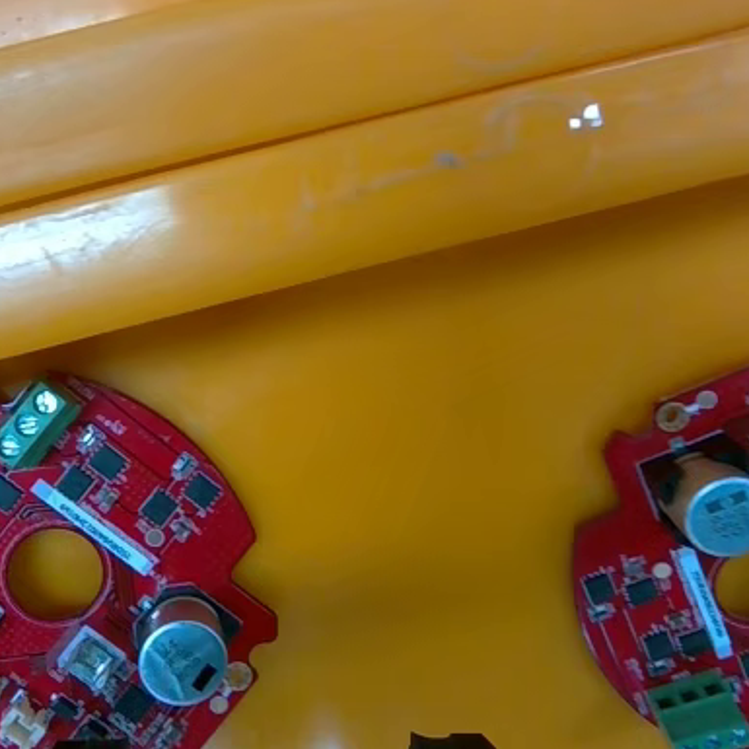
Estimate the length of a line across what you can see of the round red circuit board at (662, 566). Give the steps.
True size ~ 3.0 cm
Edge pixels: (574, 566), (722, 566)
Size in pixels = 722 - 574 = 148 px
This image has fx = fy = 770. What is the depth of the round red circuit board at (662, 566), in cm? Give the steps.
Depth = focal length * true size / size in pixels = 770 * 3.0 / 148 = 15.6 cm
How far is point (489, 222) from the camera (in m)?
0.084
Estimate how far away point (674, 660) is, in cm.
16.4
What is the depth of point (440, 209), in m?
0.083
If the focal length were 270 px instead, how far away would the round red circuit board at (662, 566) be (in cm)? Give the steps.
Depth = focal length * true size / size in pixels = 270 * 3.0 / 148 = 5.5 cm
